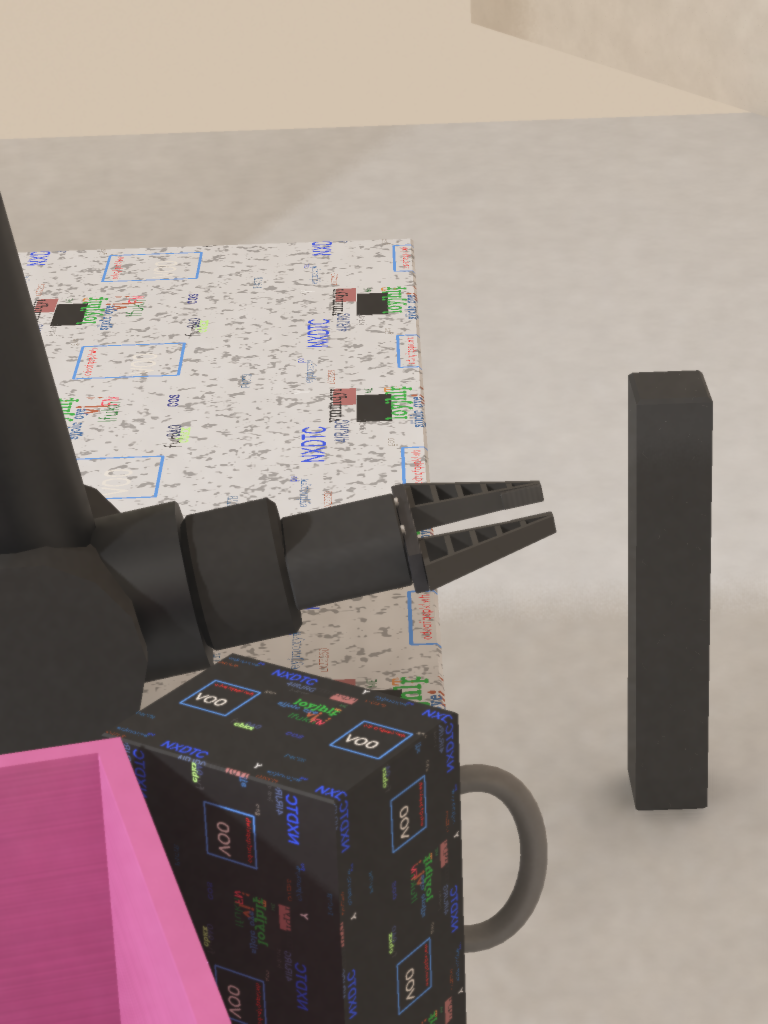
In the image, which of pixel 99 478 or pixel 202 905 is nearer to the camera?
pixel 202 905

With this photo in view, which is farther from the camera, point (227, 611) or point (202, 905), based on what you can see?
point (227, 611)

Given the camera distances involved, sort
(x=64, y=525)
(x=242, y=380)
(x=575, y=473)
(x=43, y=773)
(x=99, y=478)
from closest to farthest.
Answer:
(x=43, y=773) → (x=64, y=525) → (x=99, y=478) → (x=242, y=380) → (x=575, y=473)

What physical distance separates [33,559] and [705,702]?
61.12 inches

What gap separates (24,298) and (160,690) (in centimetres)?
22.8

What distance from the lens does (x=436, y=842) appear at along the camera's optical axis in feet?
2.660

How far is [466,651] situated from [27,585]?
74.69 inches

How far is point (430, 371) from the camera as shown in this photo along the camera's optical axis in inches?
149.95

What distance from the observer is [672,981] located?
230.1 cm

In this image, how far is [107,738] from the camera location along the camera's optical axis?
80.1cm

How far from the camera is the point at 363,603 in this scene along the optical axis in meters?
1.287

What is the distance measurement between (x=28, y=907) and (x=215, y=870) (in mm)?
57

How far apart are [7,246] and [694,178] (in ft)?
12.401

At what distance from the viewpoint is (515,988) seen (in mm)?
2299

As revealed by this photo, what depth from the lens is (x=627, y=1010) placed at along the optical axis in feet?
7.420

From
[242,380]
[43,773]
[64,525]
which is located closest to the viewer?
[43,773]

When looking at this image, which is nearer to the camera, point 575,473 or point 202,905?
point 202,905

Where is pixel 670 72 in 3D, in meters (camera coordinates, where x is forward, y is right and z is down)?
(5.371, 0.582, -0.893)

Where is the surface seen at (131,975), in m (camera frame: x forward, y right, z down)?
(0.771, -0.074, 0.135)

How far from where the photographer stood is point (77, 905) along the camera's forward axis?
797 mm

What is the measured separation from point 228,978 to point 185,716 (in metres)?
0.081

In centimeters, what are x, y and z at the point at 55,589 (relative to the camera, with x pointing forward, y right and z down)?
(105.8, -13.1, 3.1)

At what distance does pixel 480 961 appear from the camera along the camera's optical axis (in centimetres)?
234.2
